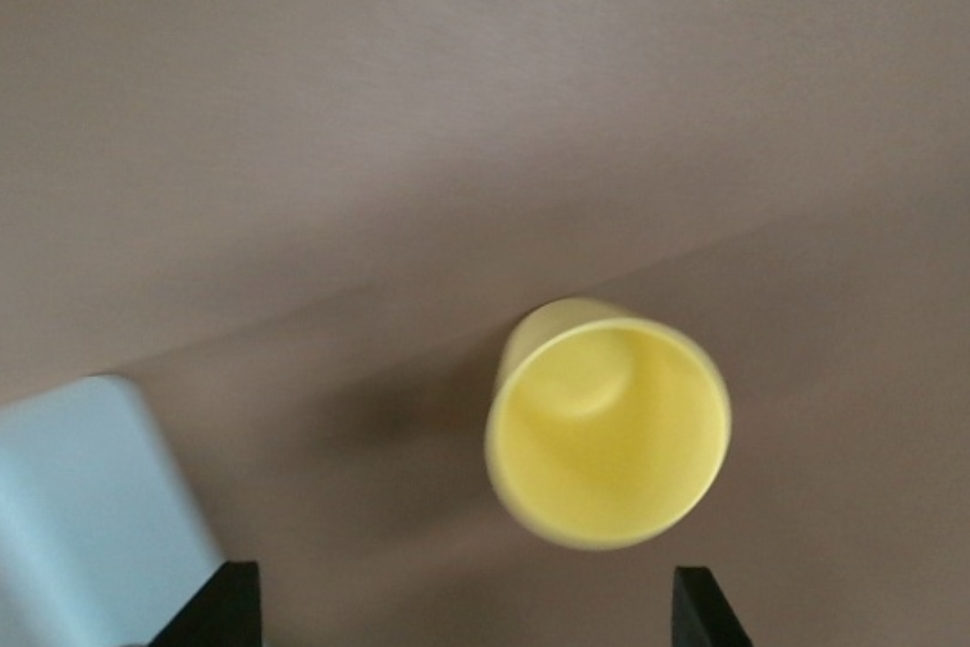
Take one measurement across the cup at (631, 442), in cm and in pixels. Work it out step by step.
True span ~ 7.9 cm
Opposite edges: (494, 390), (716, 475)
Apparent span = sqrt((716 - 494)**2 + (475 - 390)**2) = 238 px
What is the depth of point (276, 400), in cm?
29.6
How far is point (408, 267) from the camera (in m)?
0.28
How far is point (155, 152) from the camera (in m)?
0.27
